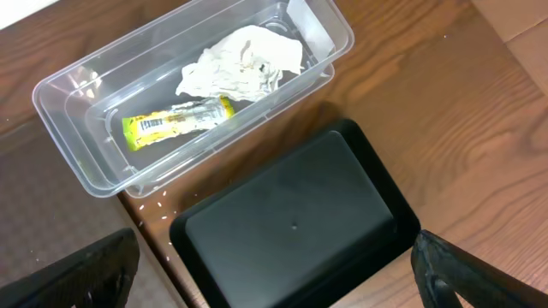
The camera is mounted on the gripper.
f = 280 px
Estimate depth: point (367, 16). Tell me briefly.
The camera is separated from point (367, 16) by 42.5cm.

Estimate depth: point (229, 277). Tell me briefly.
From the lens, point (229, 277) is about 35.6cm away.

which is deeper point (176, 26) or point (267, 223)
Tell me briefly.
In this photo, of point (176, 26) and point (267, 223), the more distant one is point (267, 223).

Of point (312, 145) and point (63, 151), which has the smaller depth? Tell me briefly.
Out of point (312, 145) and point (63, 151), closest to the camera is point (63, 151).

